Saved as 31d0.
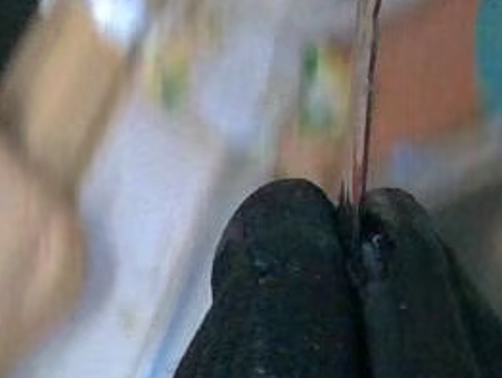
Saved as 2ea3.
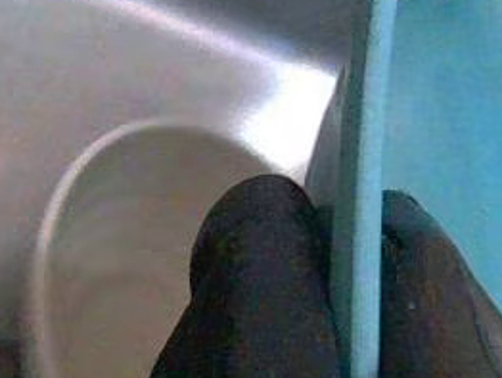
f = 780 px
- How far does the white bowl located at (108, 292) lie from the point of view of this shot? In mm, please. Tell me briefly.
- It's roughly 300 mm from the lens.
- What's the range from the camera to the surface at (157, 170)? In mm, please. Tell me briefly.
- It's 314 mm away.
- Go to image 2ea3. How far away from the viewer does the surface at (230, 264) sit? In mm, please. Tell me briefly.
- Roughly 72 mm from the viewpoint.
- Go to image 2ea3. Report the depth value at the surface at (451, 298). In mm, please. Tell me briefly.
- Approximately 69 mm.
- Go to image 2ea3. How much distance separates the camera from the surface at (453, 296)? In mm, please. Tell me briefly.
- The depth is 69 mm.
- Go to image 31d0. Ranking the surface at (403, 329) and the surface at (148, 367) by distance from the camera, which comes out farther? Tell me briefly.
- The surface at (148, 367), I'd say.
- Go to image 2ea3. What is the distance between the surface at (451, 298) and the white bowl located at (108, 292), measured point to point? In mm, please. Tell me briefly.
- ~244 mm
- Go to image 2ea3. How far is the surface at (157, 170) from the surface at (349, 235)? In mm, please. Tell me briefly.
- Approximately 247 mm.
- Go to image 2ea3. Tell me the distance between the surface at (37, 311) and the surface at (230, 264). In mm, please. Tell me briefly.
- That's roughly 187 mm.
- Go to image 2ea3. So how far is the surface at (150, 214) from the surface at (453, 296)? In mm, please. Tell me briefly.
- Straight line: 263 mm.
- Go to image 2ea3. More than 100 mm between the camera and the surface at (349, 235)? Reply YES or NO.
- NO.
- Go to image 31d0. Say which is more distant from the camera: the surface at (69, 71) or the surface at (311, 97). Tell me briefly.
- The more distant is the surface at (69, 71).
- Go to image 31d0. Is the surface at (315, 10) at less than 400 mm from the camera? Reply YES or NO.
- NO.
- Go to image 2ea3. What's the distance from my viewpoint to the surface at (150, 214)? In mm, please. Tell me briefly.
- The surface at (150, 214) sits about 324 mm away.
